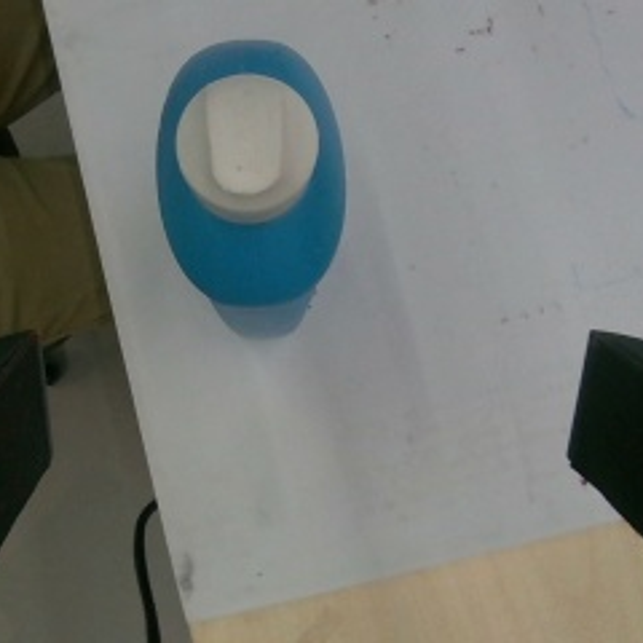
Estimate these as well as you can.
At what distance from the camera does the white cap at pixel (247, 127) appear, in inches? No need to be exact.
Approximately 5 in
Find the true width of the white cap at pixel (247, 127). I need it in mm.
Approximately 32 mm
